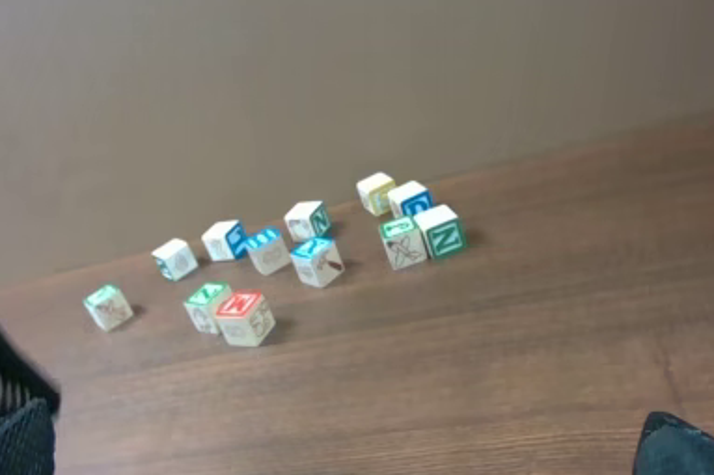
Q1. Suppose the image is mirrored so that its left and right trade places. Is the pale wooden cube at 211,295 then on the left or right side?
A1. Right

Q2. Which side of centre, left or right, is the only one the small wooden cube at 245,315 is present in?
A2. Left

